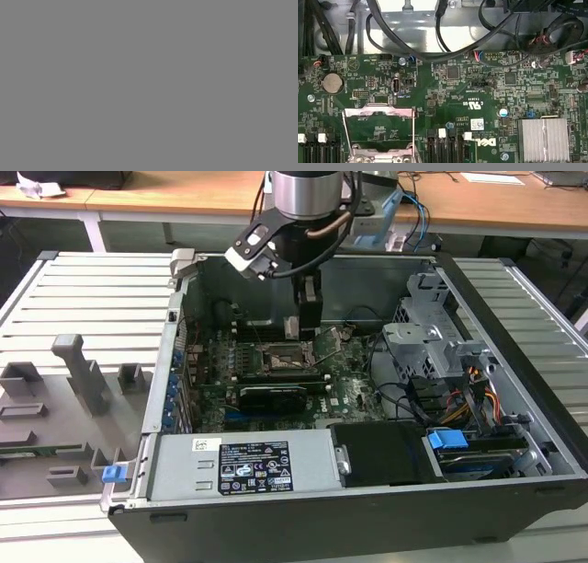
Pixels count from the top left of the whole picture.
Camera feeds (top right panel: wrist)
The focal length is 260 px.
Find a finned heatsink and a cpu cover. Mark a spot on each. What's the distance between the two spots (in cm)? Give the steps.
Finned heatsink: at (544, 140), depth ≈ 24.8 cm
Cpu cover: at (390, 111), depth ≈ 25.8 cm
Gap across the image ≈ 15.1 cm
Depth gap = 25.8 - 24.8 = 1.0 cm
Distance = √(gap across the image² + depth gap²) = √(15.1² + 1.0²) = 15.1 cm
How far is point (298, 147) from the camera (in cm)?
26.0
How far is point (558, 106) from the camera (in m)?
0.260
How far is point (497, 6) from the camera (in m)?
0.285
